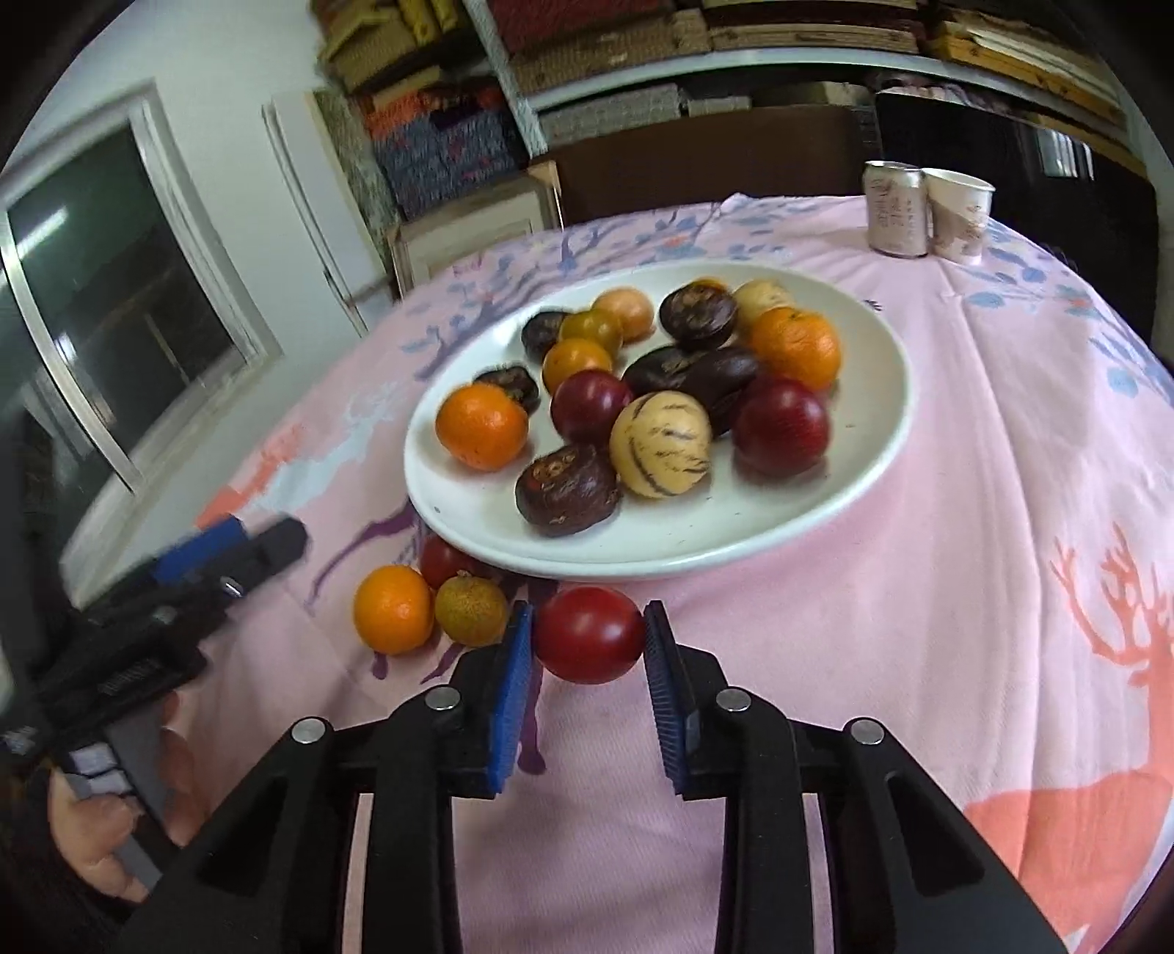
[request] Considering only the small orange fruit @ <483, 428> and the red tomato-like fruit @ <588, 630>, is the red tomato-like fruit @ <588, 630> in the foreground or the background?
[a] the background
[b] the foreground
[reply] [b]
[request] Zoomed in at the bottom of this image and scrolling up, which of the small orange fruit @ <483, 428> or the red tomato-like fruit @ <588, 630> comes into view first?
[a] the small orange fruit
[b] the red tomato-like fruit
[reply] [b]
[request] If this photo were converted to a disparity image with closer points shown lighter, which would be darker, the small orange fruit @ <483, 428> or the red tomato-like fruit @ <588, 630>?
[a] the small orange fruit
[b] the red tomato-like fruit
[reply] [a]
